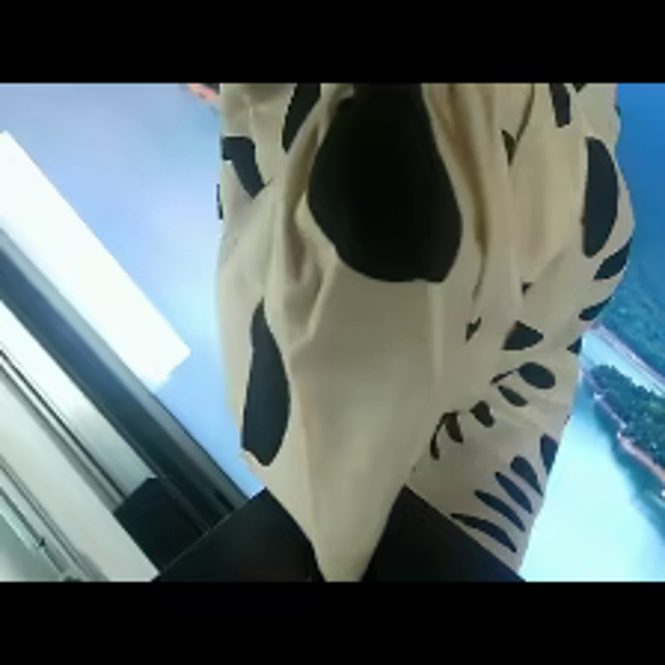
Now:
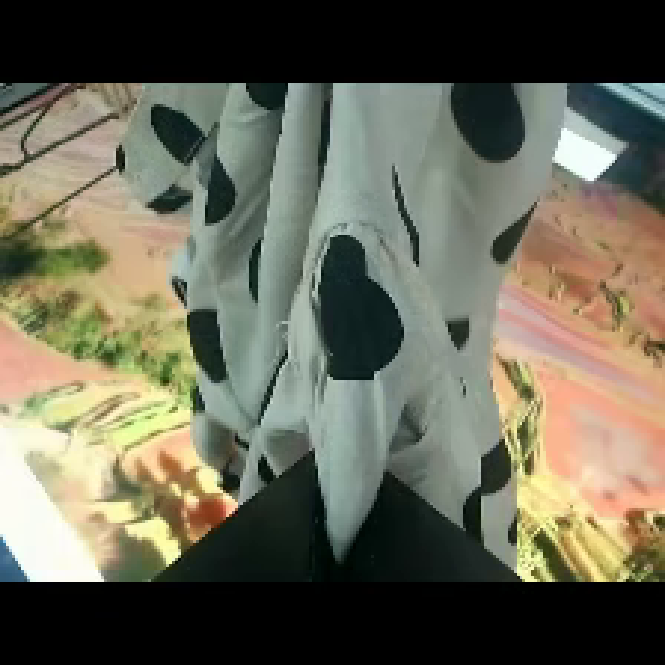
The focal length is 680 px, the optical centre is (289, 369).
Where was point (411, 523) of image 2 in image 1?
on the gripper
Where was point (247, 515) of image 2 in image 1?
on the gripper
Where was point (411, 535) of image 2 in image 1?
on the gripper
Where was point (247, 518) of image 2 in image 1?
on the gripper
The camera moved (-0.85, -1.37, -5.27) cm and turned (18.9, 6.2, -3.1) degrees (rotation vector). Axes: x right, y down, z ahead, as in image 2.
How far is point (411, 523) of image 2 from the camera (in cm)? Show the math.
In image 1: it moves with the camera, so can't triangulate
Depth by eye: about 12.4 cm
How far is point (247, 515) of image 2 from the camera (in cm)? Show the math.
In image 1: it moves with the camera, so can't triangulate
Depth by eye: about 12.7 cm
